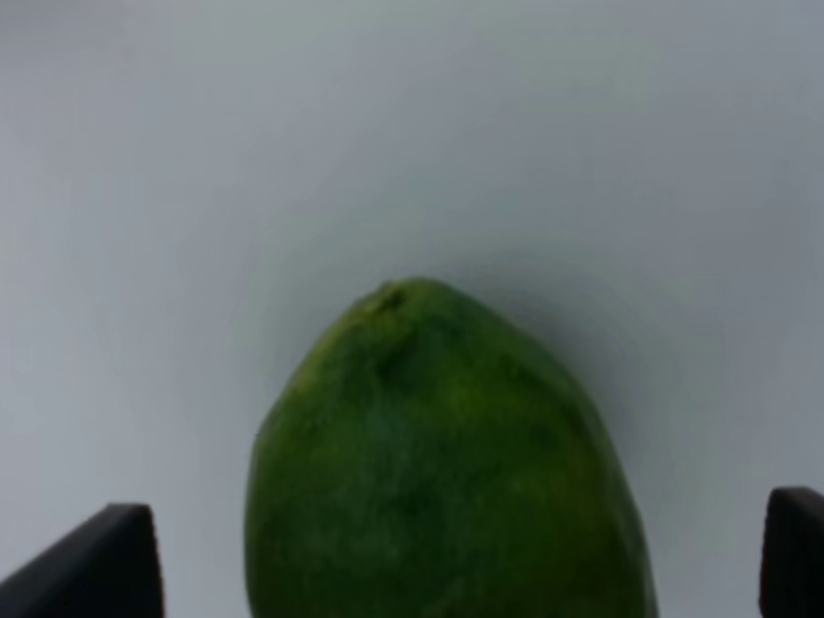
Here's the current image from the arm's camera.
sideways offset of the green oval fruit near x=447, y=475 from fingertips: 0.3 cm to the left.
in-hand camera vertical offset from the gripper axis to the green oval fruit near x=447, y=475: 1.9 cm up.
